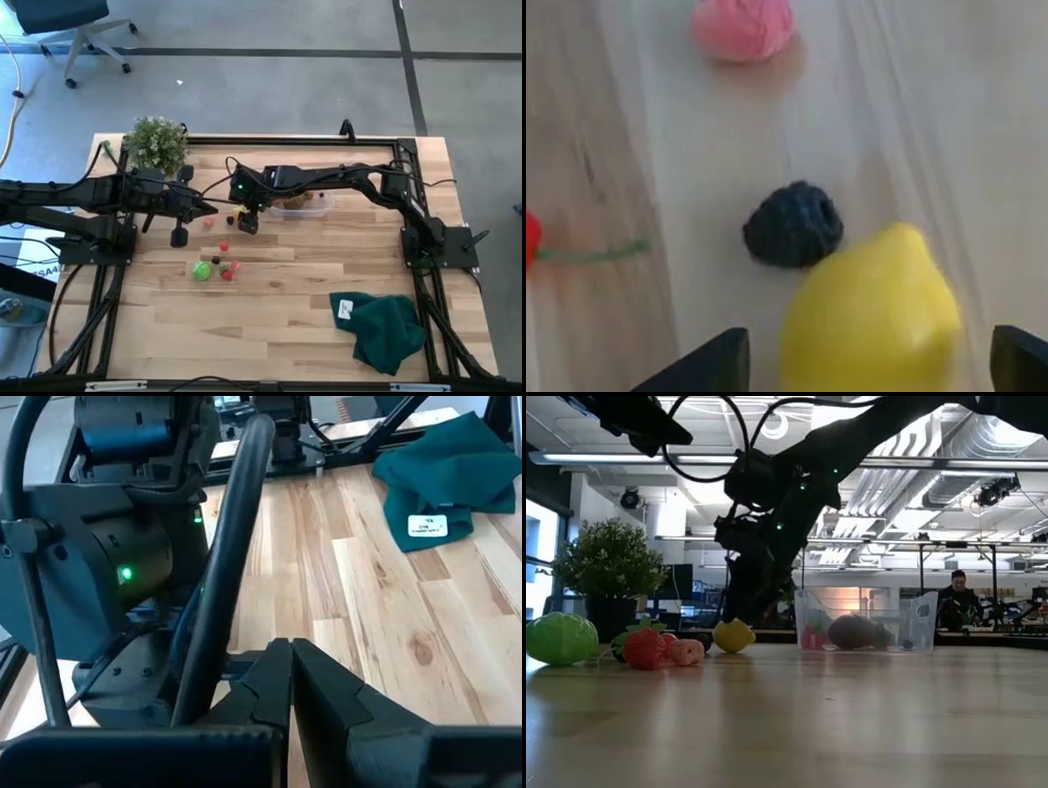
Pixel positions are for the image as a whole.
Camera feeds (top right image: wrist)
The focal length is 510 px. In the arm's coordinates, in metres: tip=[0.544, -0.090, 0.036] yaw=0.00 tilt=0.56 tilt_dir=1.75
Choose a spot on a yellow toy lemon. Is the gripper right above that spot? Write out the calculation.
Yellow toy lemon: at (869, 350)
Going straight down, the gripper lands at: (877, 346)
Offset right in the picture ≈ -0.001 m
Offset up in the picture ≈ -0.001 m
Picture right, in the arm's axes = (cos(yaw), sin(yaw)) = (cos(0.00), sin(0.00)) = (1.000, 0.000)
Picture up, in the arm's axes = (-sin(yaw), cos(yaw)) = (0.000, 1.000)
Move = offset right × picture right + offset up × picture up = -0.001 × (1.000, 0.000) + (-0.001) × (0.000, 1.000) = (-0.001, -0.001) m
New position = tip + move = (0.544, -0.090) + (-0.001, -0.001) = (0.543, -0.091) m
Distance to move = √((-0.001)² + (-0.001)²) = 0.001 m
Lined up (within 0.02 m)? 0.001 < 0.02, so yes
